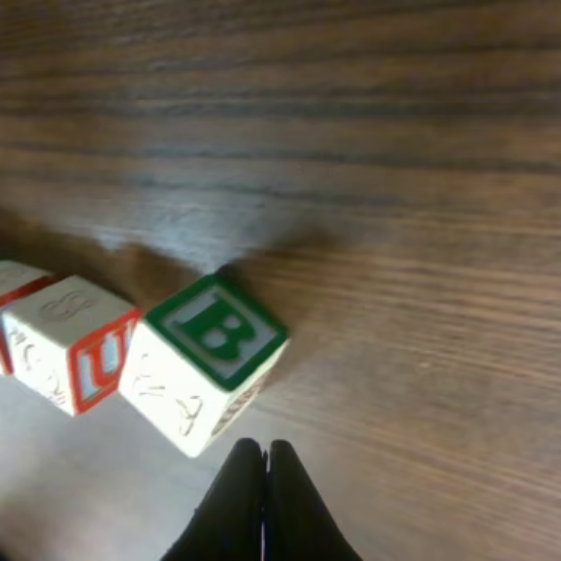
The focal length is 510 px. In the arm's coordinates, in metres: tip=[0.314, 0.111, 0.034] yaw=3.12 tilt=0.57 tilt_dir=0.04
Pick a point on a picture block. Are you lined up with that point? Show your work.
Picture block: at (208, 345)
Spot straight below the gripper: (353, 353)
Offset right in the image: about -0.029 m
Offset up in the image: about 0.004 m
Image right, in the arm's axes = (cos(yaw), sin(yaw)) = (cos(3.12), sin(3.12)) = (-1.000, 0.022)
Image up, in the arm's axes = (-sin(yaw), cos(yaw)) = (-0.022, -1.000)
Move = offset right * image right + offset up * image up = -0.029 * (-1.000, 0.022) + 0.004 * (-0.022, -1.000) = (0.029, -0.005) m
Target = tip + move = (0.314, 0.111) + (0.029, -0.005) = (0.343, 0.106) m
Distance to move = sqrt(0.029^2 + (-0.005)^2) = 0.029 m
Lined up (within 0.02 m)? 0.029 >= 0.02, so no
